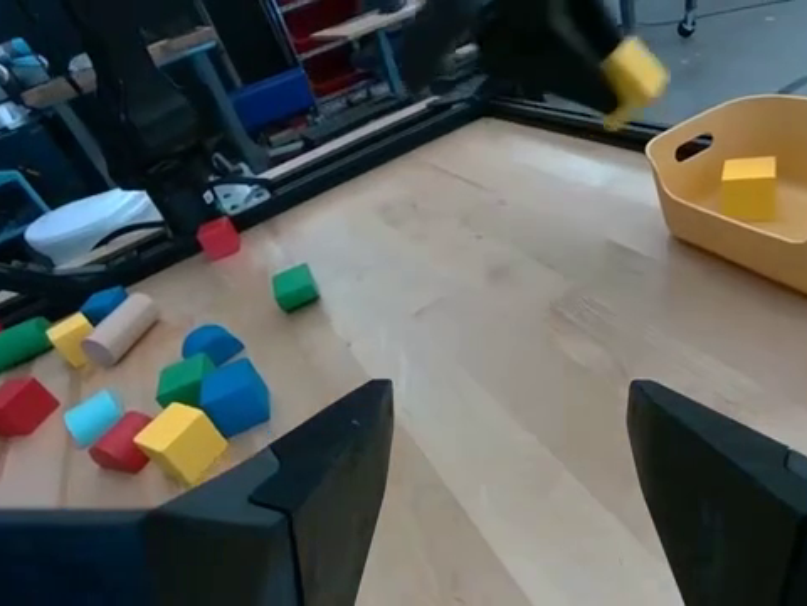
What horizontal-and-vertical displacement aligns the gripper with the red block located at x=21, y=404? (in m) No need to be exact. Format: JSON Use signs: + is left and up.
Answer:
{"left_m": 0.32, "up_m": -0.15}
Looking at this frame, how far are the fingertips from the green cube located at x=293, y=283? (in m) No need to be exact. Format: JSON
Answer:
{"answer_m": 0.34}
How far ahead, along the approach direction, is the red block located at x=21, y=404 from the gripper fingers? (in m) No need to be exact. Format: JSON
Answer:
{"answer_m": 0.24}
